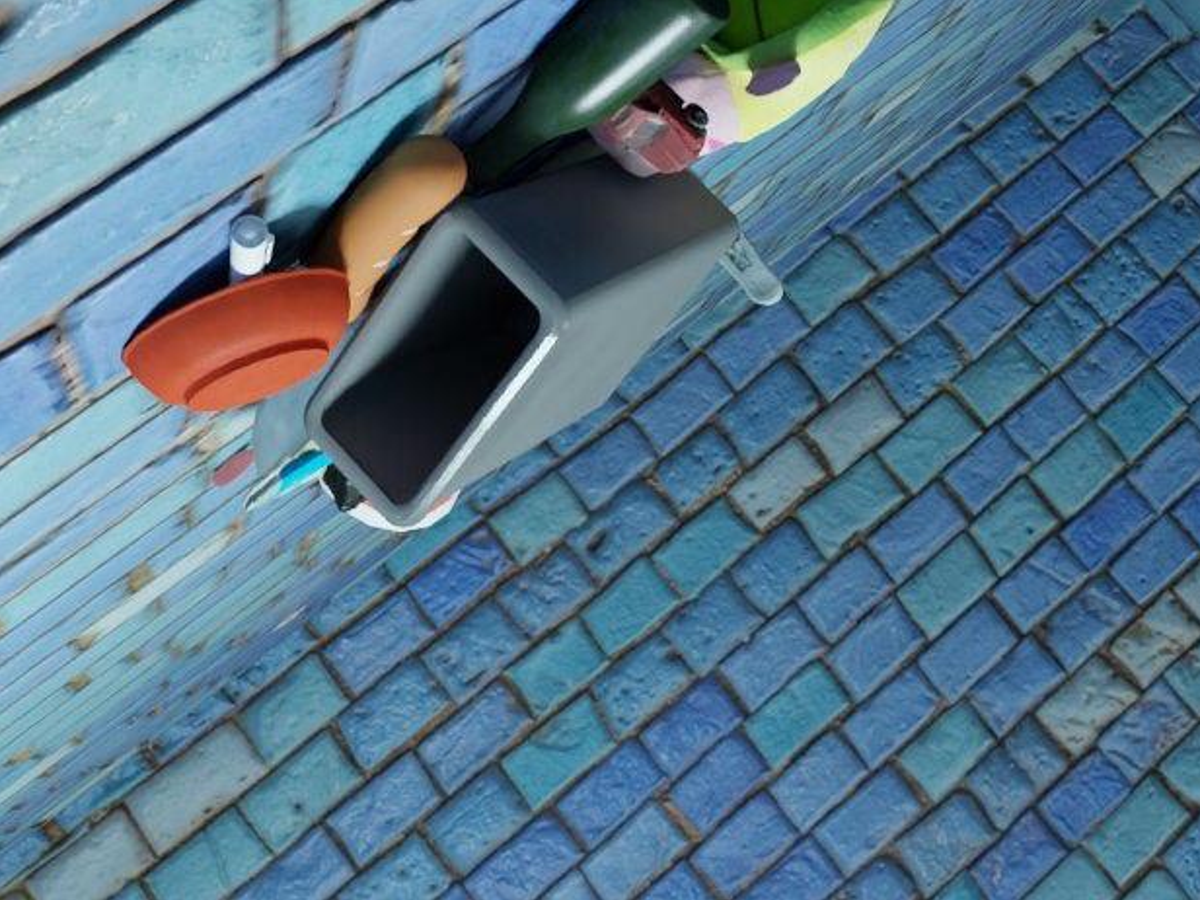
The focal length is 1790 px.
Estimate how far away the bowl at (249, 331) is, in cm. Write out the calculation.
Edges: (133, 377), (348, 285)
Actual span ≈ 11.9 cm
Span in the image = √((348 - 133)² + (377 - 285)²) = 234 px
Depth = focal length · actual span / span in the image = 1790 · 11.9 / 234 = 91.0 cm
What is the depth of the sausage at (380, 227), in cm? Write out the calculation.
Edges: (446, 138), (349, 320)
Actual span ≈ 10.8 cm
Span in the image = √((446 - 349)² + (320 - 138)²) = 206 px
Depth = focal length · actual span / span in the image = 1790 · 10.8 / 206 = 93.8 cm
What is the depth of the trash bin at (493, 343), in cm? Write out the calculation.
Edges: (688, 173), (389, 524)
Actual span ≈ 27.4 cm
Span in the image = √((688 - 389)² + (524 - 173)²) = 461 px
Depth = focal length · actual span / span in the image = 1790 · 27.4 / 461 = 106.4 cm
